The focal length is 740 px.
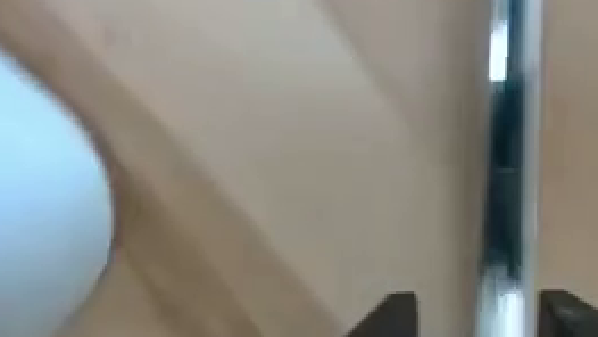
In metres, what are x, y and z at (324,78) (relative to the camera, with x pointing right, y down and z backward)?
(0.005, -0.015, -0.128)

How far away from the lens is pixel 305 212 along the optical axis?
0.13 meters

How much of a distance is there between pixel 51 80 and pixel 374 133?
59 millimetres

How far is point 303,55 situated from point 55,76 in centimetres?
4.5

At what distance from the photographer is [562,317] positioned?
95 mm

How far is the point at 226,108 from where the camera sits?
0.437 feet

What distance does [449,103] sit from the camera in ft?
0.40

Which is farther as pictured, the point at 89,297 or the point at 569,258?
the point at 89,297

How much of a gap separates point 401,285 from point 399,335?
4.1 cm

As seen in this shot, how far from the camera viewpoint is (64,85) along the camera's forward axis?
140 millimetres

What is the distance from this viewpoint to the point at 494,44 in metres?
0.12

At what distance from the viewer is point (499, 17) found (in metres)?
0.12

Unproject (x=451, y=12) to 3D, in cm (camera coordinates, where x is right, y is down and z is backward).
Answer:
(2.5, -2.6, -12.0)

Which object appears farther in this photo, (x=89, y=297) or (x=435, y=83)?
(x=89, y=297)

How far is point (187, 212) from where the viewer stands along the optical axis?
13.8cm

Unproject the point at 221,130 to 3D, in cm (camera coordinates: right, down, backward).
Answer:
(-1.3, -0.6, -13.4)

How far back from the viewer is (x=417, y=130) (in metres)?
0.12

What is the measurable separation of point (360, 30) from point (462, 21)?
0.02 meters

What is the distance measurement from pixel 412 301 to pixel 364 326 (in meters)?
0.01
